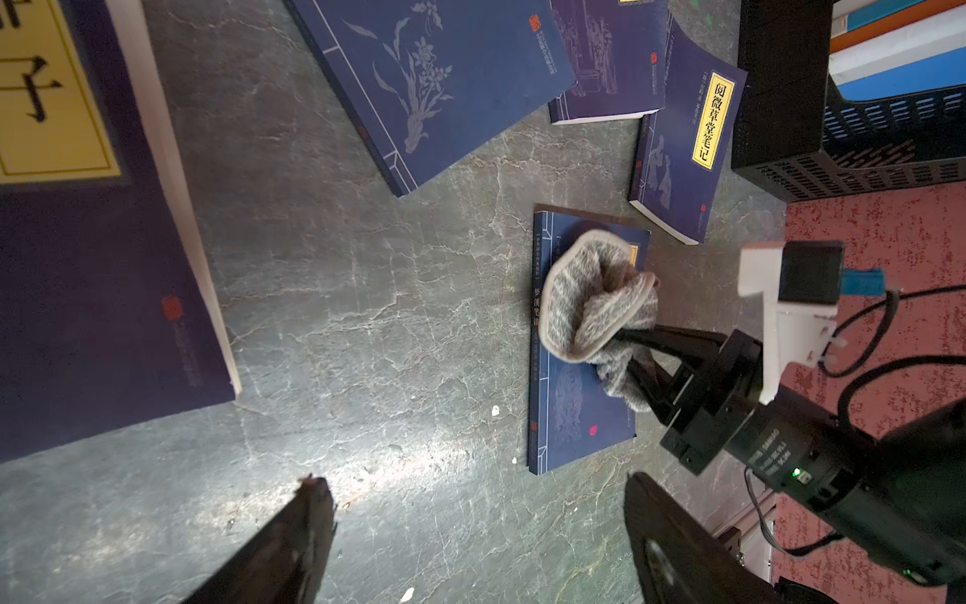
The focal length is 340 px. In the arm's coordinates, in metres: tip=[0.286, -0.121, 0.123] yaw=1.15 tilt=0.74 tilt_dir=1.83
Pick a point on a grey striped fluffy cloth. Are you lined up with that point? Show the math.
Grey striped fluffy cloth: pixel (588, 303)
Going straight down, the gripper lands at: (359, 392)
Error right in the picture ≈ 0.157 m
Error up in the picture ≈ 0.044 m
Picture right, in the arm's axes = (cos(yaw), sin(yaw)) = (cos(1.15), sin(1.15)) = (0.408, 0.913)
Picture up, in the arm's axes = (-sin(yaw), cos(yaw)) = (-0.913, 0.408)
Move = error right * picture right + error up * picture up = 0.157 * (0.408, 0.913) + 0.044 * (-0.913, 0.408) = (0.024, 0.161) m
Target = tip + move = (0.286, -0.121) + (0.024, 0.161) = (0.310, 0.040) m
Length of the move = sqrt(0.024^2 + 0.161^2) = 0.163 m
Lined up (within 0.02 m)? 0.163 >= 0.02, so no
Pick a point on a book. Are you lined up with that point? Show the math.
Book: pixel (581, 425)
Going straight down, the gripper lands at: (359, 392)
Error right in the picture ≈ 0.180 m
Error up in the picture ≈ -0.054 m
Picture right, in the arm's axes = (cos(yaw), sin(yaw)) = (cos(1.15), sin(1.15)) = (0.408, 0.913)
Picture up, in the arm's axes = (-sin(yaw), cos(yaw)) = (-0.913, 0.408)
Move = error right * picture right + error up * picture up = 0.180 * (0.408, 0.913) + (-0.054) * (-0.913, 0.408) = (0.123, 0.142) m
Target = tip + move = (0.286, -0.121) + (0.123, 0.142) = (0.409, 0.021) m
Length of the move = sqrt(0.123^2 + 0.142^2) = 0.188 m
Lined up (within 0.02 m)? 0.188 >= 0.02, so no
